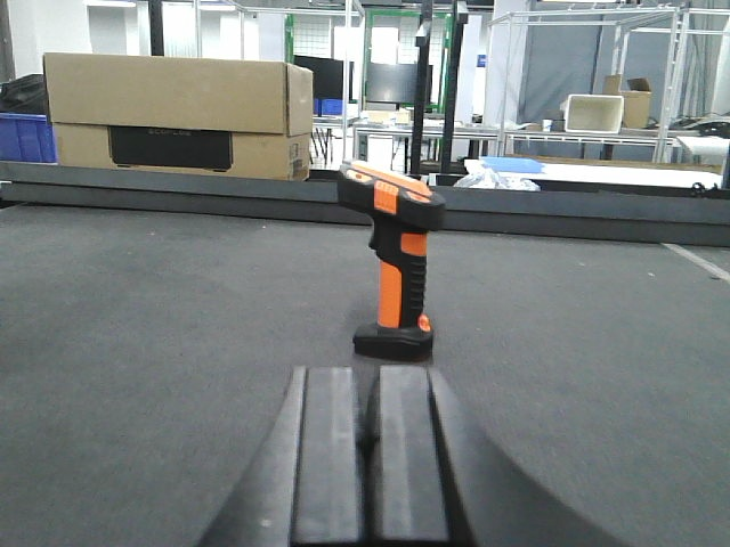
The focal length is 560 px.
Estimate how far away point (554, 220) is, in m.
1.003
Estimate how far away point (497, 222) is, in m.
1.016
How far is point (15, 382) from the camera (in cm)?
47.1
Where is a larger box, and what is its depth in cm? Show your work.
Location: (234, 119)
Edges: (49, 111), (311, 121)
Apparent span = sqrt((311 - 49)^2 + (121 - 111)^2) = 262 px
Physical span: about 51.0 cm
Depth = focal length * physical span / apparent span = 560 * 51.0 / 262 = 109.0 cm
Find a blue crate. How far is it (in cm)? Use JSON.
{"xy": [26, 133], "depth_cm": 176.4}
